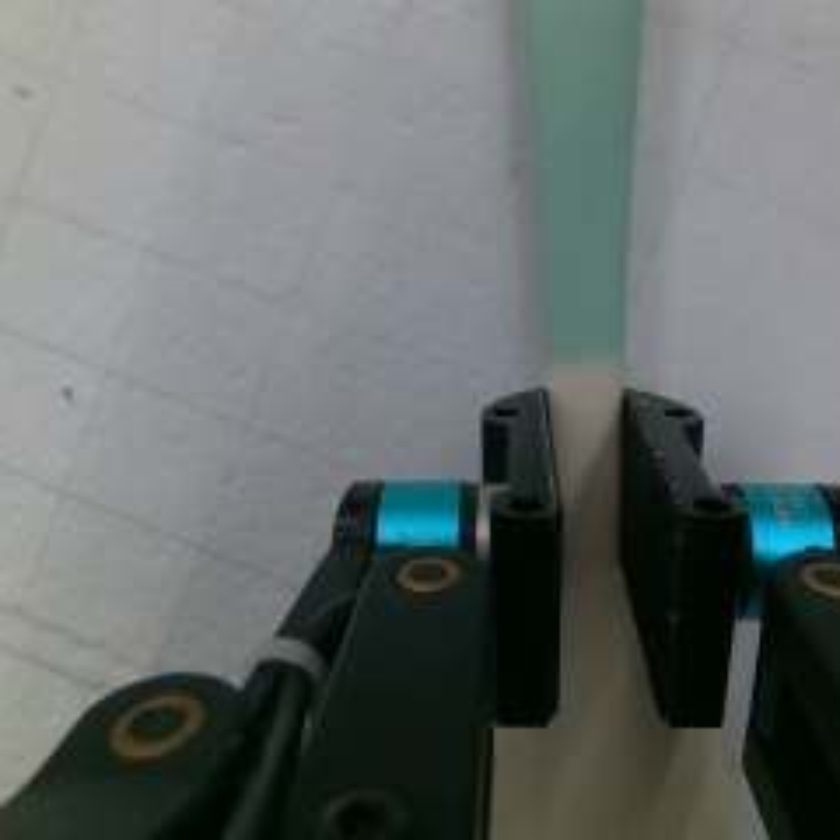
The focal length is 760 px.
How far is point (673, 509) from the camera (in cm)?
7.4
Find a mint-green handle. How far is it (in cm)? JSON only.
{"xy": [568, 113], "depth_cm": 10.5}
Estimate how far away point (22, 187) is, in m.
0.116
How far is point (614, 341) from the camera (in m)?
0.102
